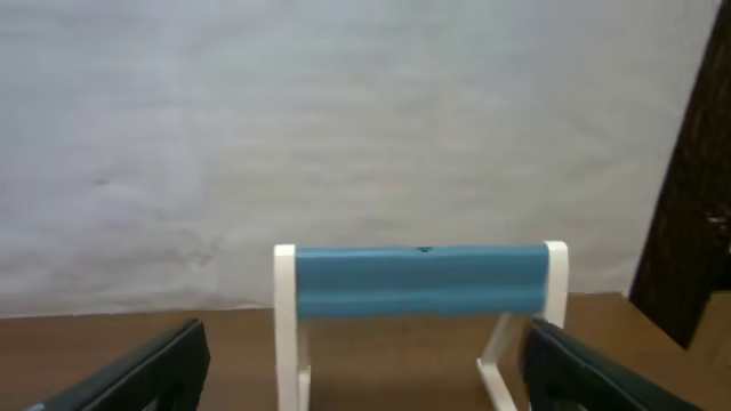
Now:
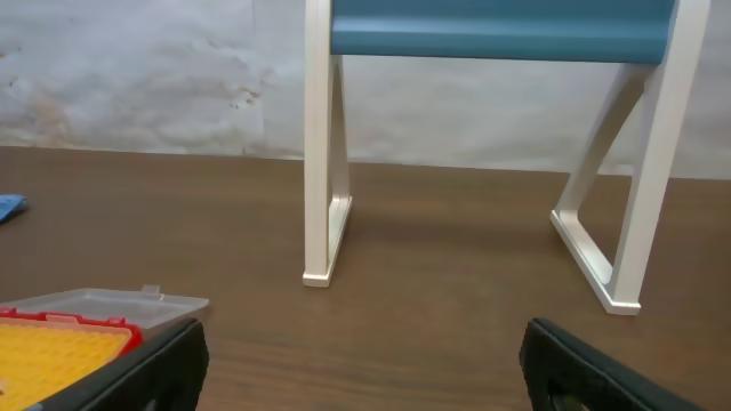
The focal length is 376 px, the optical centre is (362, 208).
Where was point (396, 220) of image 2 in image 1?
[352, 387]
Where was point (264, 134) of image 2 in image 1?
[217, 289]
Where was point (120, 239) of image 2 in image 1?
out of view
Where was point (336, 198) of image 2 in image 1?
[301, 376]
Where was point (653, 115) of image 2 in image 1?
hidden
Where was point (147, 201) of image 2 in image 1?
hidden
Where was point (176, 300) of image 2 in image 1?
out of view
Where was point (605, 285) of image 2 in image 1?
out of view
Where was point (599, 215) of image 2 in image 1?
[512, 353]
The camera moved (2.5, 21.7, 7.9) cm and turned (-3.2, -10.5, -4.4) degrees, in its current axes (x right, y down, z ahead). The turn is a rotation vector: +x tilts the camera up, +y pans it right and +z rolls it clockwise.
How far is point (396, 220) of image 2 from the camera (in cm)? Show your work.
In image 1: (352, 387)
Lens distortion: small
With the camera's turn undone = (352, 387) rotated by (3.2, 10.5, 4.4) degrees = (408, 365)
Shift in y = 365 - 220 = 145 px
Pixels from centre = 365 - 208 = 157 px
Depth = (focal length * move down - pixels from centre * move ahead) / shift = (376 * 21.7 - 157 * 7.9) / 145 = (8159.2 - 1240.3) / 145 = 6918.9 / 145 = 47.7 cm
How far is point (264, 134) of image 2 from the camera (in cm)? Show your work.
In image 1: (217, 289)
Lens distortion: small
With the camera's turn undone = (217, 289) rotated by (3.2, 10.5, 4.4) degrees = (288, 256)
Shift in y = 256 - 134 = 122 px
Pixels from centre = 256 - 208 = 48 px
Depth = (focal length * move down - pixels from centre * move ahead) / shift = (376 * 21.7 - 48 * 7.9) / 122 = (8159.2 - 379.2) / 122 = 7780 / 122 = 63.8 cm
